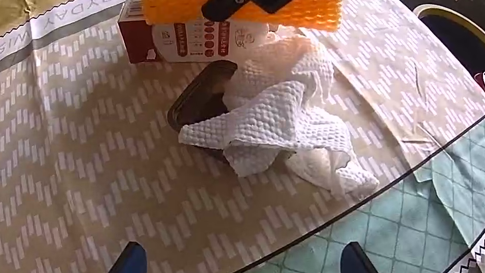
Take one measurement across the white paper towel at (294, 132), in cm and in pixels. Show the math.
True span: about 12.7 cm
Endpoints: (232, 77), (365, 195)
Apparent span = sqrt((365 - 232)^2 + (195 - 77)^2) = 178 px
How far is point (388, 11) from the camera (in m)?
0.307
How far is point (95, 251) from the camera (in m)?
0.183
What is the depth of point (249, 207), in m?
0.204
